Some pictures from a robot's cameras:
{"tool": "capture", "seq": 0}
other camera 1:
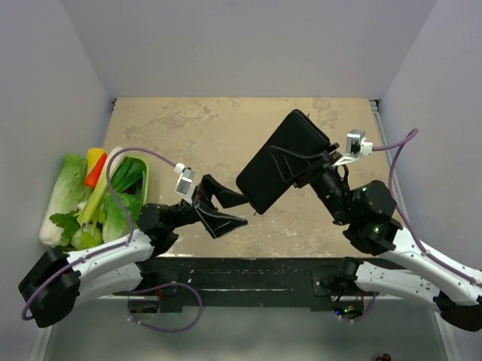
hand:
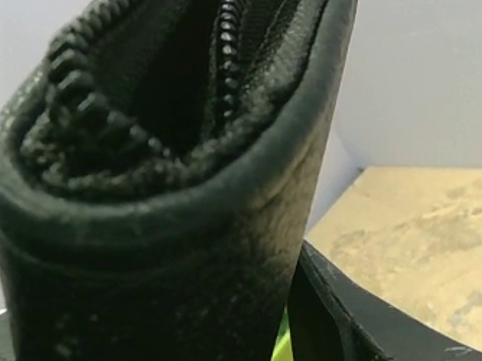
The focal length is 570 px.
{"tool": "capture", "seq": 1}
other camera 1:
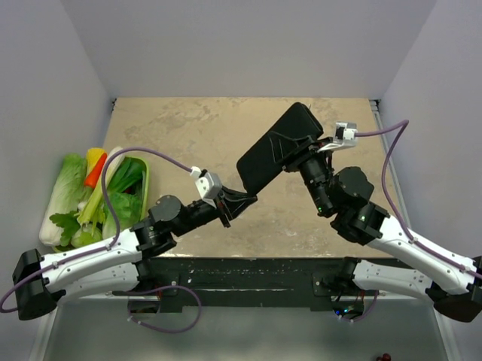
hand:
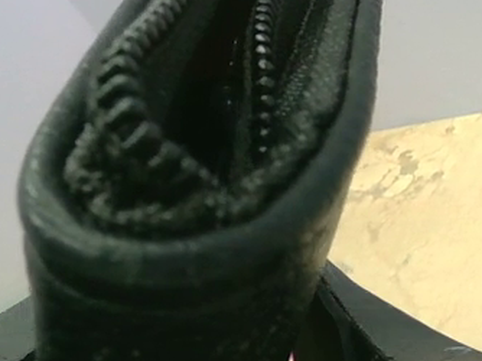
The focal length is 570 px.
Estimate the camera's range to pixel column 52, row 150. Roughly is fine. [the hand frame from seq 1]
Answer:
Roughly 6 centimeters from the viewpoint.
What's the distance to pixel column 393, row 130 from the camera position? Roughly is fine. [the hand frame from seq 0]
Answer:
Its depth is about 98 centimeters.
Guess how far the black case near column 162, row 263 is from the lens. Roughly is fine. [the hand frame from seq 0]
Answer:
It's about 5 centimeters away.
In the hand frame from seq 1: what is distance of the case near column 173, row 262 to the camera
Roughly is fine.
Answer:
Looks like 5 centimeters.
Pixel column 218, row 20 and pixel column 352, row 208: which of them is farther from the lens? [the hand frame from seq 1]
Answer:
I think pixel column 352, row 208.
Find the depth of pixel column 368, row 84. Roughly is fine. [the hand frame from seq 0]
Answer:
95 centimeters.
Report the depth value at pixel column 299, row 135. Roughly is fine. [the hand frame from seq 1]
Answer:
Its depth is about 7 centimeters.
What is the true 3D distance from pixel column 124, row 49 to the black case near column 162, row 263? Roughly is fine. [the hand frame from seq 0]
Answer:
About 3 centimeters, straight-line.
